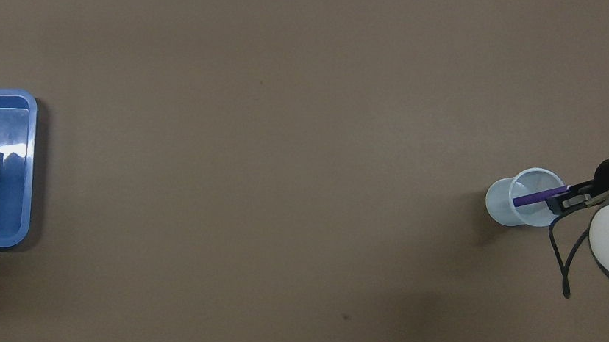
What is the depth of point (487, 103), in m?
0.900
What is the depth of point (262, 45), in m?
0.921
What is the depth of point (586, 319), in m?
0.852
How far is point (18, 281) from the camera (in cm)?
84.4
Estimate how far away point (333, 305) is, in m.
0.852
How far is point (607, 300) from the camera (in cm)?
85.6
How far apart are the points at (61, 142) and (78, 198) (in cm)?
10.4
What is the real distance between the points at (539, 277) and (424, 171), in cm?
26.2
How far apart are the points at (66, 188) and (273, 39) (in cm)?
45.3
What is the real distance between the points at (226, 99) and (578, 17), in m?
0.666
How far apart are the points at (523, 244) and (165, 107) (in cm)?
66.8
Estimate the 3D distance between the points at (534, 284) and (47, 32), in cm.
96.3
